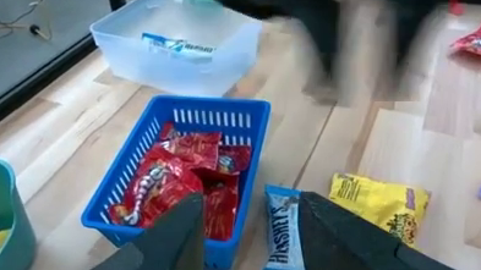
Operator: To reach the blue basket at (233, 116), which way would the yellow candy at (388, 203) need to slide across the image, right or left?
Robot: Left.
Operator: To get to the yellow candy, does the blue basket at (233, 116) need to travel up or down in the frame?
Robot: Down.
